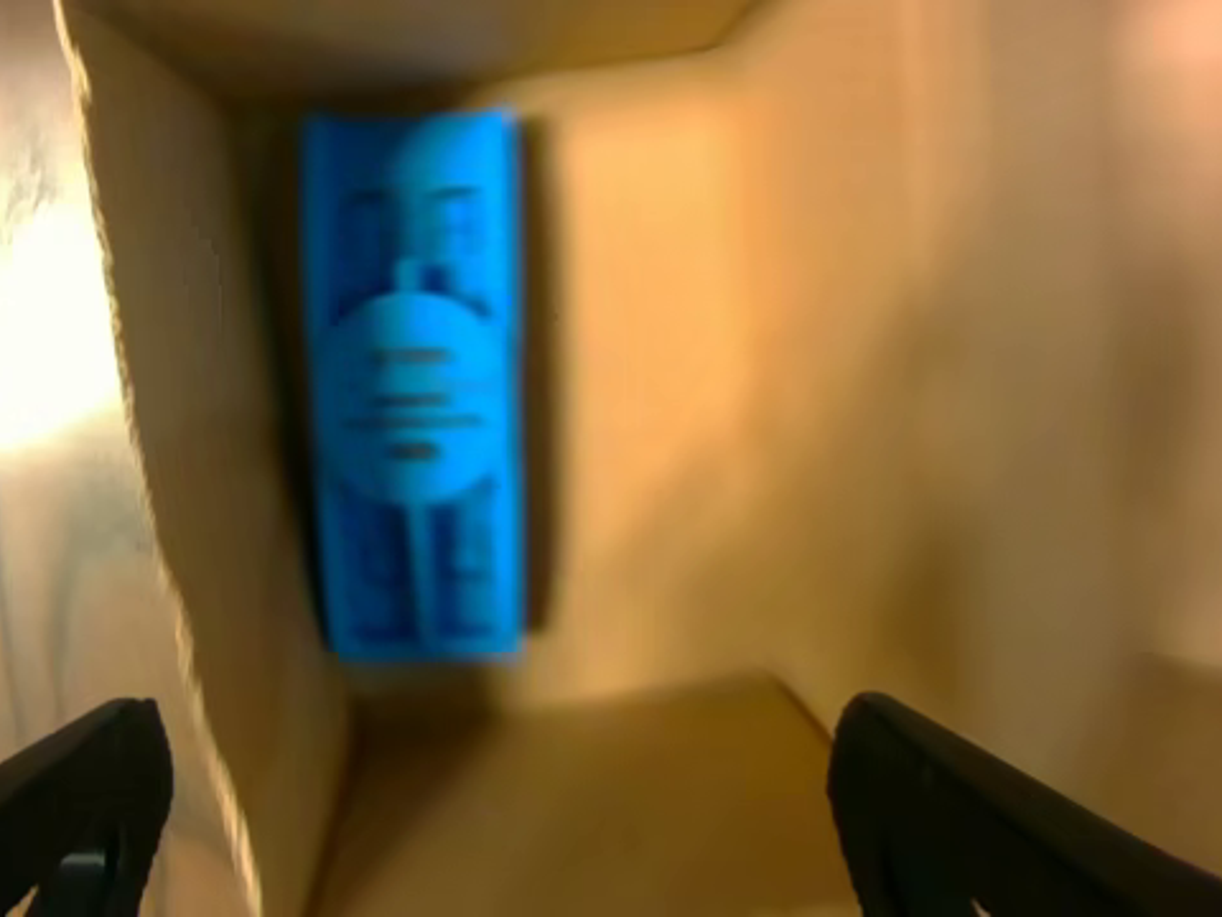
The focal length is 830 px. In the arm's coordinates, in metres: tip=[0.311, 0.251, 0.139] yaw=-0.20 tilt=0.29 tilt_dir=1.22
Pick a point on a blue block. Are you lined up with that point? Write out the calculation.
Blue block: at (418, 383)
Going straight down, the gripper lands at: (476, 522)
Offset right in the picture ≈ -0.014 m
Offset up in the picture ≈ 0.036 m
Picture right, in the arm's axes = (cos(yaw), sin(yaw)) = (cos(-0.20), sin(-0.20)) = (0.980, -0.199)
Picture up, in the arm's axes = (-sin(yaw), cos(yaw)) = (0.199, 0.980)
Move = offset right * picture right + offset up * picture up = -0.014 * (0.980, -0.199) + 0.036 * (0.199, 0.980) = (-0.007, 0.038) m
Target = tip + move = (0.311, 0.251) + (-0.007, 0.038) = (0.304, 0.289) m
Distance to move = sqrt((-0.007)^2 + 0.038^2) = 0.039 m
Lined up (within 0.02 m)? 0.039 >= 0.02, so no
